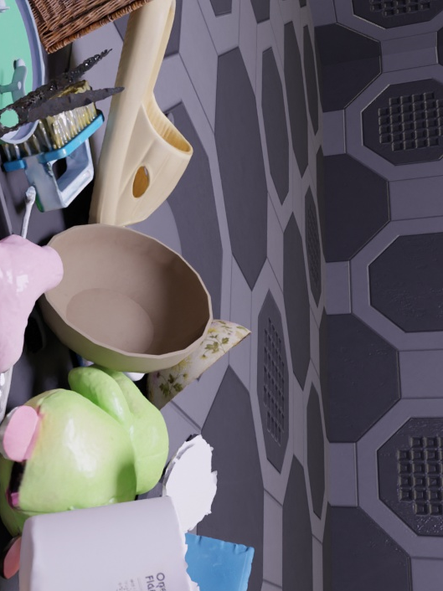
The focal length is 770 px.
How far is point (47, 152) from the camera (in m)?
0.617
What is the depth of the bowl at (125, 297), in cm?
65.0
